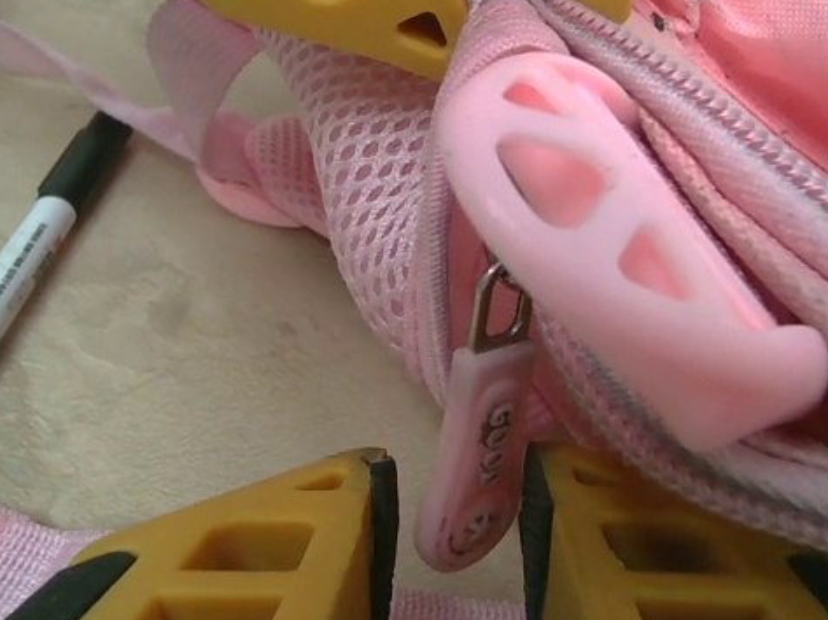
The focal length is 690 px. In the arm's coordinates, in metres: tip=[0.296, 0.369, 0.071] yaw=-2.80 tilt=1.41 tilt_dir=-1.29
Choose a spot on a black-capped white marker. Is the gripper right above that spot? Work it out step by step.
Black-capped white marker: at (2, 291)
Going straight down, the gripper lands at: (461, 479)
Offset right in the image ≈ -0.093 m
Offset up in the image ≈ 0.060 m
Image right, in the arm's axes = (cos(yaw), sin(yaw)) = (cos(-2.80), sin(-2.80)) = (-0.942, -0.335)
Image up, in the arm's axes = (-sin(yaw), cos(yaw)) = (0.335, -0.942)
Move = offset right × image right + offset up × image up = -0.093 × (-0.942, -0.335) + 0.060 × (0.335, -0.942) = (0.108, -0.025) m
Goal = tip + move = (0.296, 0.369) + (0.108, -0.025) = (0.404, 0.344) m
Length of the move = √(0.108² + (-0.025)²) = 0.111 m
Lined up (within 0.02 m)? 0.111 ≥ 0.02, so no
